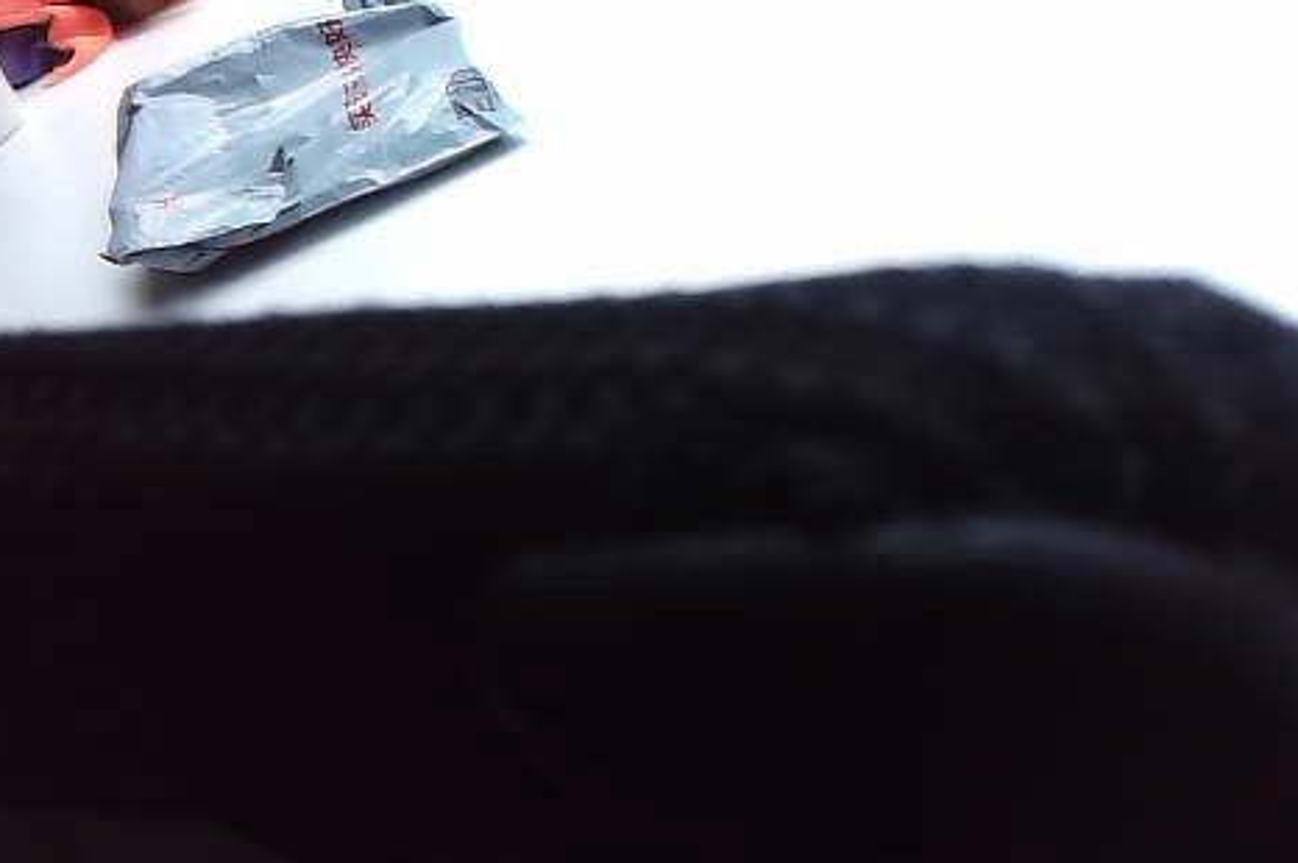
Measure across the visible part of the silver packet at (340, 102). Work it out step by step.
Actual span ≈ 20.8 cm
Edge pixels: (110, 200), (466, 49)
Apparent span = √((466 - 110)² + (200 - 49)²) = 387 px
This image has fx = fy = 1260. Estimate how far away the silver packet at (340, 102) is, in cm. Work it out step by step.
Distance from the camera = focal length × actual span / apparent span = 1260 × 20.8 / 387 = 67.7 cm
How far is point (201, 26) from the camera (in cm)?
113.5
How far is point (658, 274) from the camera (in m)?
0.526
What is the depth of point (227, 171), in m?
0.692
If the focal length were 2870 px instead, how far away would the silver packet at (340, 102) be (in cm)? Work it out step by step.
Distance from the camera = focal length × actual span / apparent span = 2870 × 20.8 / 387 = 154.3 cm
